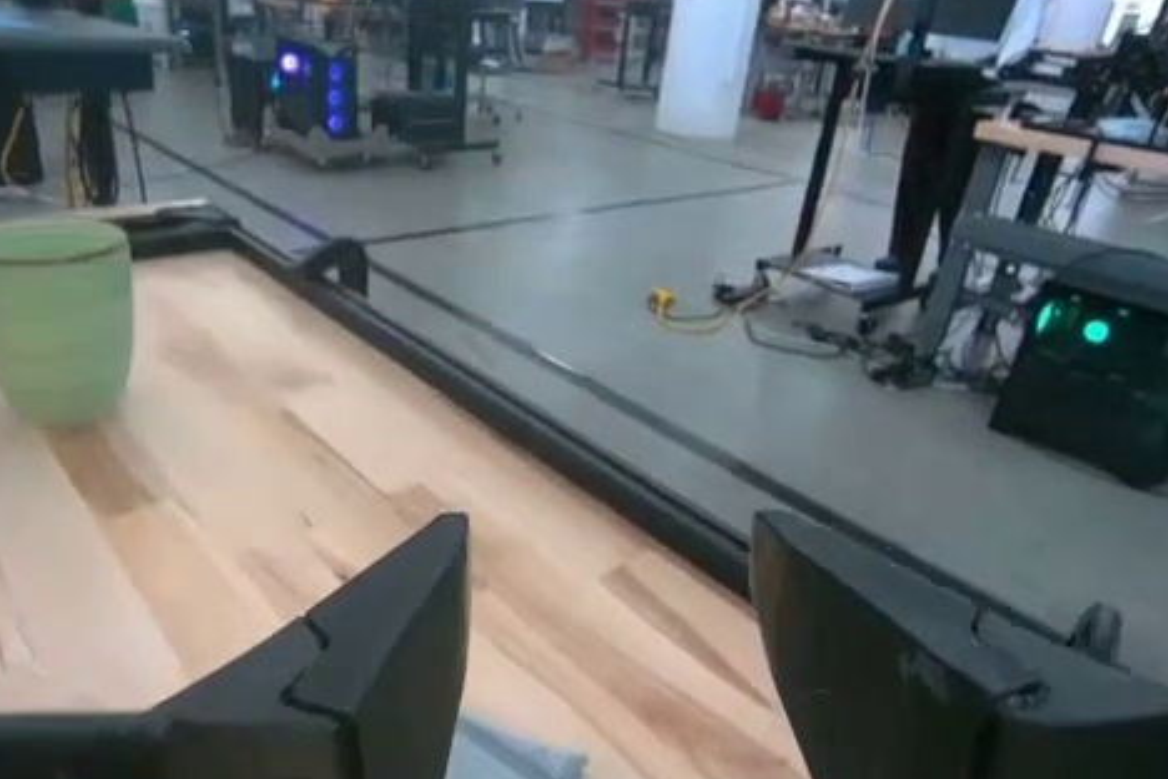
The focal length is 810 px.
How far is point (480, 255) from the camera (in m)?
3.501
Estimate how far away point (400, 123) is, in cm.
463.5
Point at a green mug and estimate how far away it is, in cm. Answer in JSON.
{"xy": [41, 270], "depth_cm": 41.8}
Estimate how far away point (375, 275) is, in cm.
317.4
